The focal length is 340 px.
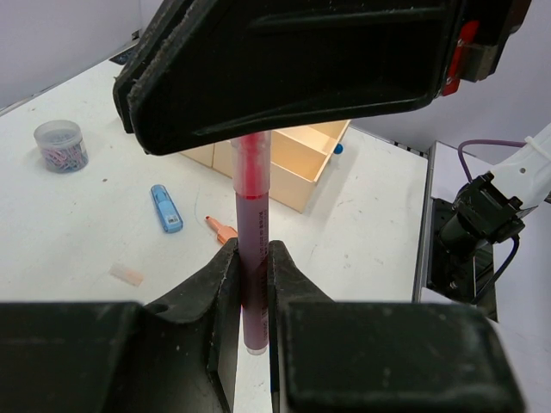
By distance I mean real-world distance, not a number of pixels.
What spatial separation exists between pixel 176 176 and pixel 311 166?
0.704 ft

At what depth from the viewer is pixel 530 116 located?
0.65m

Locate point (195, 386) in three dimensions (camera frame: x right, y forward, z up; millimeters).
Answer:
(-14, 63, -33)

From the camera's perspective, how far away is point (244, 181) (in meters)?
0.11

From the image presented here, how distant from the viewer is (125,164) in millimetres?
528

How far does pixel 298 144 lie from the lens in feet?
1.76

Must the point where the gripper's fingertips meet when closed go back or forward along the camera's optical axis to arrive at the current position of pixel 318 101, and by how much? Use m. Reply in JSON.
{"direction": "back", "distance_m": 0.058}

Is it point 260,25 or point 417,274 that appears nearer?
point 260,25

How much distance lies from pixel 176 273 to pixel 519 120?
70.1cm

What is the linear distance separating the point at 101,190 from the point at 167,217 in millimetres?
112

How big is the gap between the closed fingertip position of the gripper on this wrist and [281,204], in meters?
0.40

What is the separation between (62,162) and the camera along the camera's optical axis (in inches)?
18.86

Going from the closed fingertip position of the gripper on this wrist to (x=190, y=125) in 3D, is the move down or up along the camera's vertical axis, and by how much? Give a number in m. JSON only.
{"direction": "up", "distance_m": 0.036}

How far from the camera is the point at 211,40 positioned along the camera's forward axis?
72mm

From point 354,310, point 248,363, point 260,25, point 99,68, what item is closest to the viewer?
point 354,310

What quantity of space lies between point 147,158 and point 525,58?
0.68 metres

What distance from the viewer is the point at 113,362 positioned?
3.4 centimetres

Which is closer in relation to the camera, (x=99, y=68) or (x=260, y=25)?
(x=260, y=25)

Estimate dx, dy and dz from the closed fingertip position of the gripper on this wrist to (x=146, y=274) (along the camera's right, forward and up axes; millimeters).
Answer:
(-148, 273, -64)

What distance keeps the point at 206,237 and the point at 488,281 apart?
1.399 feet

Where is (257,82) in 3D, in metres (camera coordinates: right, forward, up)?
(-0.003, 0.081, 0.031)

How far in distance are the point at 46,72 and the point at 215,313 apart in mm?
734

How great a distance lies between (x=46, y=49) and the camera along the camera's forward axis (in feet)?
1.98

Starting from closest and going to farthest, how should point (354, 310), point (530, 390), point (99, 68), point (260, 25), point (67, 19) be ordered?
point (354, 310) → point (260, 25) → point (530, 390) → point (67, 19) → point (99, 68)

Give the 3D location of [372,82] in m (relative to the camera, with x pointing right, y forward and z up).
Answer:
(0.030, 0.096, 0.037)

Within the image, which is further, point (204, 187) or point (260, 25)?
point (204, 187)

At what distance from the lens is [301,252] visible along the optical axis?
49.3cm
